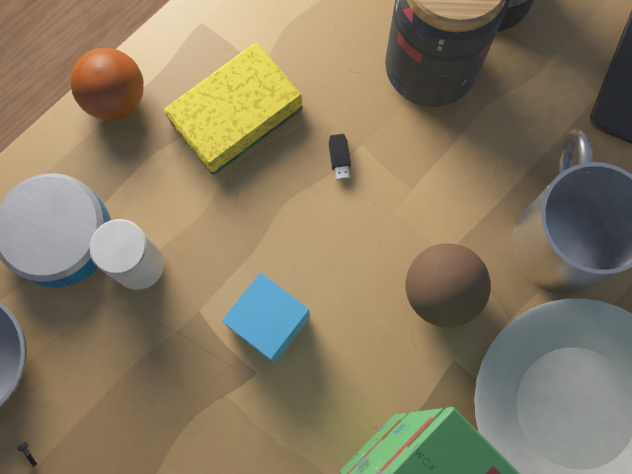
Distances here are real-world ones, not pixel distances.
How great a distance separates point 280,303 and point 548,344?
8.16 inches

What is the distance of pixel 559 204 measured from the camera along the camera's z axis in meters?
0.627

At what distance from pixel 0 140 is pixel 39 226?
0.859 m

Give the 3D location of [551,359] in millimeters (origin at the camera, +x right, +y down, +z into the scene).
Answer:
(179, 94, 599)

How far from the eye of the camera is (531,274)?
1.978 ft

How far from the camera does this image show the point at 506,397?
0.589 metres

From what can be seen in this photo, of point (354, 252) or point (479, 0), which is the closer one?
point (479, 0)

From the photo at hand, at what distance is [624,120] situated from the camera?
2.096 feet

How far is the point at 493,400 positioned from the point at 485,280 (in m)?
0.091

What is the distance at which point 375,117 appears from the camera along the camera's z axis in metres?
0.650

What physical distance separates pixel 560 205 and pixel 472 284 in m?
0.124

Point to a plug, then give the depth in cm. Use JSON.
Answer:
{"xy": [340, 156], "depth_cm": 63.2}

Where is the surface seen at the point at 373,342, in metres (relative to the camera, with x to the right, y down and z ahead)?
(0.045, 0.081, 0.608)

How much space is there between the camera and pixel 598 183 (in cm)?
57.8

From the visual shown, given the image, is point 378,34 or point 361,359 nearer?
point 361,359

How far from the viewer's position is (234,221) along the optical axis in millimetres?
631

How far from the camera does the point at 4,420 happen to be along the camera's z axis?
0.597 m
